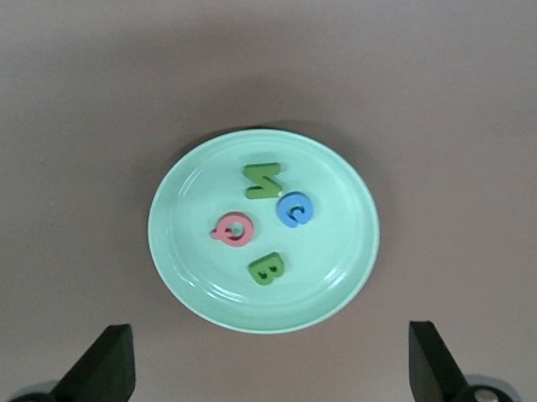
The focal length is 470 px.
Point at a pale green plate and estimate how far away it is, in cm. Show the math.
Location: (330, 252)
Opposite edges: (149, 231), (378, 231)
Size in pixels = 378 − 149 = 229 px
True size ≈ 19.7 cm
Distance = focal length × true size ÷ size in pixels = 470 × 19.7 ÷ 229 = 40.4 cm
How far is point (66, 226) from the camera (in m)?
0.424
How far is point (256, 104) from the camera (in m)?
0.389
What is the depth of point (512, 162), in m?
0.408
